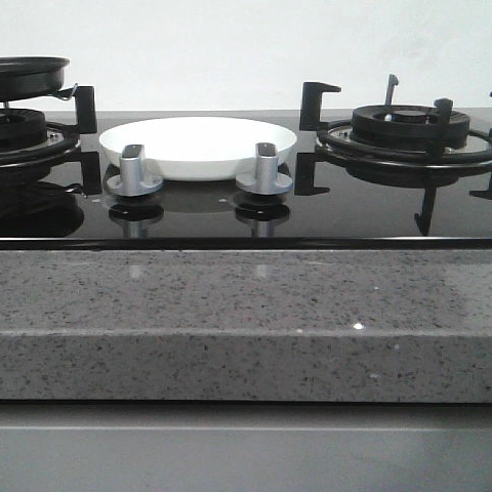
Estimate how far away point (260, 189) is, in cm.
35.0
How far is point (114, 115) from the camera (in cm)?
79.5
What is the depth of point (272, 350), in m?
0.234
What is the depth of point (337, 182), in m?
0.824
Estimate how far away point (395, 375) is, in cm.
23.9
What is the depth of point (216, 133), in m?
0.555
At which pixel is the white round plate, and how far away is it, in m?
(170, 140), 0.554 m
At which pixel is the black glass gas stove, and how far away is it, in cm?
(58, 178), 83.6 cm
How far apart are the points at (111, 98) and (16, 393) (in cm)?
61.6
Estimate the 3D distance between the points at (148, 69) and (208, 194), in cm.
43.3
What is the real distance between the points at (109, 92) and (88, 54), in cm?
6.2
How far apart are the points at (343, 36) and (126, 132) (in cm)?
41.7
